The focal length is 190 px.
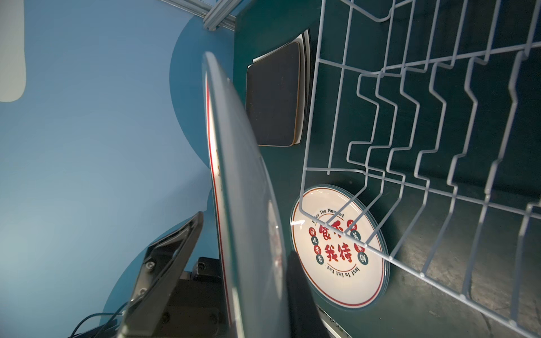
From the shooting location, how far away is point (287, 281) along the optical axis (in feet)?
0.239

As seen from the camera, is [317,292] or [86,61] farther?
[86,61]

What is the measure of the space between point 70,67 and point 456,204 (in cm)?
84.2

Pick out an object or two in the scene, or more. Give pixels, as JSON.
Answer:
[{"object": "plate", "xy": [234, 204]}]

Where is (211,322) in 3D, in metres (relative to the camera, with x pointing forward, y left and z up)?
(0.155, 0.050, -0.130)

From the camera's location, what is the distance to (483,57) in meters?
0.199

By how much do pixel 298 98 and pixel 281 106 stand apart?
5.1 cm

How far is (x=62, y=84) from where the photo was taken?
0.489 m

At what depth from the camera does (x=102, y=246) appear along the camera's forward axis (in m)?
0.576

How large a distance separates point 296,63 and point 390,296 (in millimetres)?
415

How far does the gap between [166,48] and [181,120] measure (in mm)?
219

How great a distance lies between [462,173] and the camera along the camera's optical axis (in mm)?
223

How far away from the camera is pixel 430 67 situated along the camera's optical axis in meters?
0.240

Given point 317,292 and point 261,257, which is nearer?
point 261,257

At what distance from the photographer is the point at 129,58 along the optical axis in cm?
56.4

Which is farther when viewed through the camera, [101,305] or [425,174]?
[101,305]

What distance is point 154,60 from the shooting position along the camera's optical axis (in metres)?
0.603

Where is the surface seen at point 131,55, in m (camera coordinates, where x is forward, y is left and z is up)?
(0.566, 0.423, 0.280)
